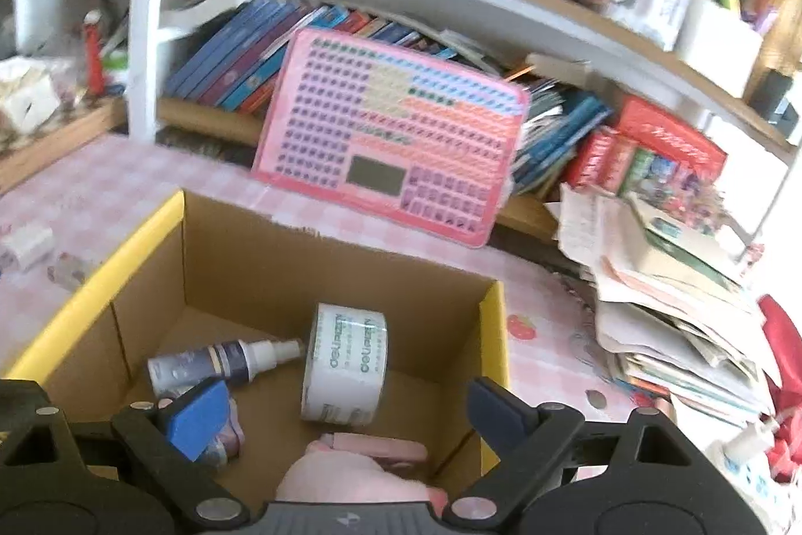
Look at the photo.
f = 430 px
(1) If the camera pans left, will the cardboard box located at (207, 272) drift toward the middle of the frame?
Solution: yes
(2) If you cut the photo in half but wanted to keep the part of the cardboard box located at (207, 272), which half would you throw away, right or left?
Solution: right
